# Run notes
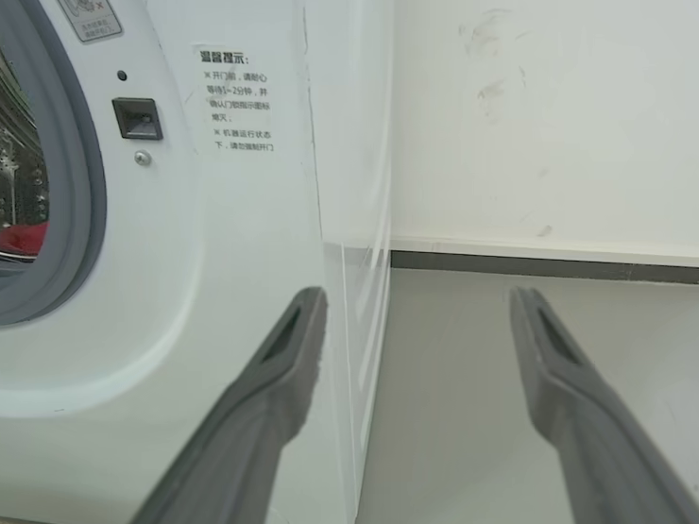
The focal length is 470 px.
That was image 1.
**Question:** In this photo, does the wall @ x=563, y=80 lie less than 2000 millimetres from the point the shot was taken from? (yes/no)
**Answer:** yes

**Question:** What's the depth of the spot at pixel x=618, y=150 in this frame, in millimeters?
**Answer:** 771 millimetres

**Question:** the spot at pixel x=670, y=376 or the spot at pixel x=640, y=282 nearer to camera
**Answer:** the spot at pixel x=670, y=376

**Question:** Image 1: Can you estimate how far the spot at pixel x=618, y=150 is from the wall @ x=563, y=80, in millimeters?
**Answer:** 162 millimetres

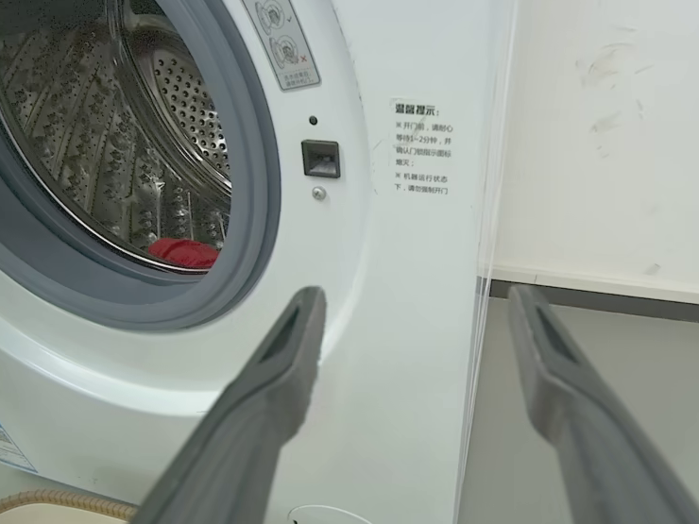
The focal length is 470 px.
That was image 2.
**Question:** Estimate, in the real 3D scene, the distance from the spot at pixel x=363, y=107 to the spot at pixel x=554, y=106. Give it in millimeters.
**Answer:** 633 millimetres

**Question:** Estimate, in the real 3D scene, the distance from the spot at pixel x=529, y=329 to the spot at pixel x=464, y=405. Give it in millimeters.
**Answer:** 253 millimetres

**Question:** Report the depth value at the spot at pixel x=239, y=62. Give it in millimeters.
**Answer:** 277 millimetres

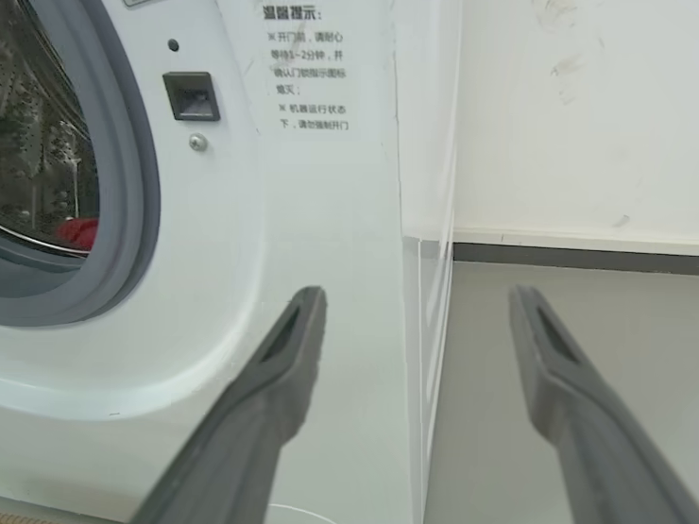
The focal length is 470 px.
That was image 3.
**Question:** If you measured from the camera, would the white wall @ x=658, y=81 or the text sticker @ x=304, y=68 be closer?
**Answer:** the text sticker

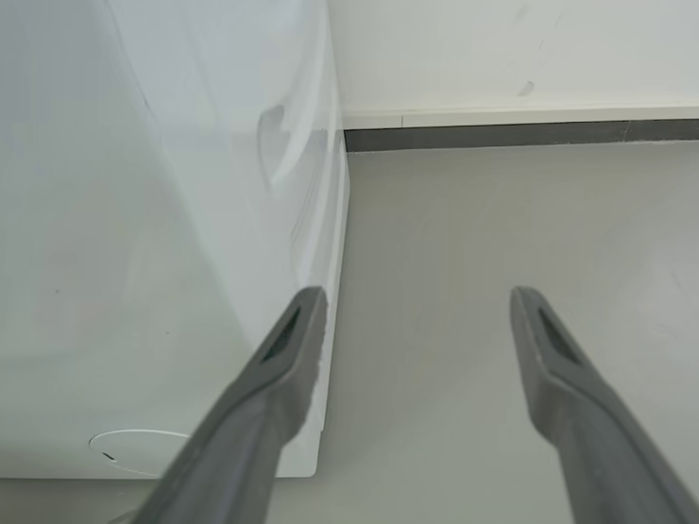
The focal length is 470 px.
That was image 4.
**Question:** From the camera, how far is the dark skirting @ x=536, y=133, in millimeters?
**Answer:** 794 millimetres

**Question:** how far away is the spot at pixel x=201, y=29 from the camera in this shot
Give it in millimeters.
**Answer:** 224 millimetres

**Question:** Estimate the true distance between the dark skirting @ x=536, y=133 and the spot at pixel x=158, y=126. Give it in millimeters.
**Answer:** 752 millimetres

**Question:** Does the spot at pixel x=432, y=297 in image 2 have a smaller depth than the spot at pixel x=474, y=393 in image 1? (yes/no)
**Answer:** yes

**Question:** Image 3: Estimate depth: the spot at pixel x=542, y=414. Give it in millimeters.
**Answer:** 84 millimetres

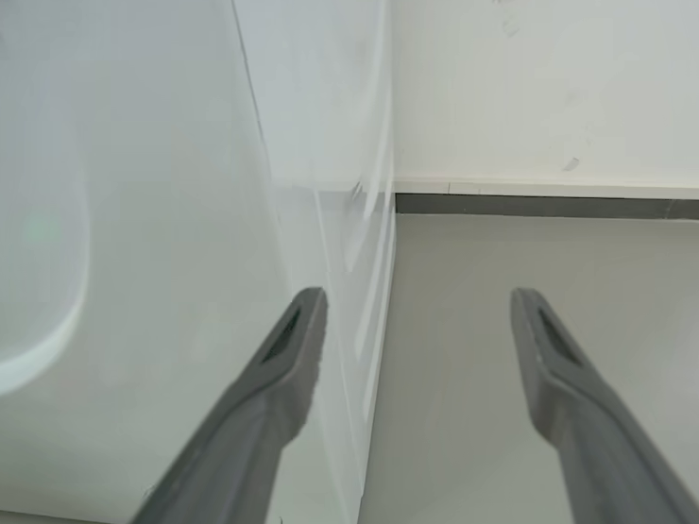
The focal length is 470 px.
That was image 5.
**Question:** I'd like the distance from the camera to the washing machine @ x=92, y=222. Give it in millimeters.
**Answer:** 206 millimetres

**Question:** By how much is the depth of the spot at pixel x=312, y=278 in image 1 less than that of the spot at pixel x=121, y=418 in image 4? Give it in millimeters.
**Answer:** 63 millimetres

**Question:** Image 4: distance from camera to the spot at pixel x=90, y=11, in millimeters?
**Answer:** 152 millimetres

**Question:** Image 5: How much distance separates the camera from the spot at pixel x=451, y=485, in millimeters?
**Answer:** 476 millimetres

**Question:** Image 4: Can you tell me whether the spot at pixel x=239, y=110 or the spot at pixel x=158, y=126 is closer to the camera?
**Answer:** the spot at pixel x=158, y=126

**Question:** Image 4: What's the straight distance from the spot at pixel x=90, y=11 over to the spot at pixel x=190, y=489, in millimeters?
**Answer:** 148 millimetres

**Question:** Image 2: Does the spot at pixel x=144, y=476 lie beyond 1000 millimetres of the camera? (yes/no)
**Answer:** no

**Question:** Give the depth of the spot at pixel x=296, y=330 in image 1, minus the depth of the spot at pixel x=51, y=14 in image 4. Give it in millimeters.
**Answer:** -54 millimetres

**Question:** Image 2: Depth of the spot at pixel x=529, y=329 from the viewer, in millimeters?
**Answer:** 92 millimetres

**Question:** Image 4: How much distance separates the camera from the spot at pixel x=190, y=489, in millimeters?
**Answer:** 67 millimetres

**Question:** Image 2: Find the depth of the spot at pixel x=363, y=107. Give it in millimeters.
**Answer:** 242 millimetres

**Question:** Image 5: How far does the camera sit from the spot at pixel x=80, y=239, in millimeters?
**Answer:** 216 millimetres

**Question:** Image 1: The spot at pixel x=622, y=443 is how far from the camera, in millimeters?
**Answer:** 67 millimetres

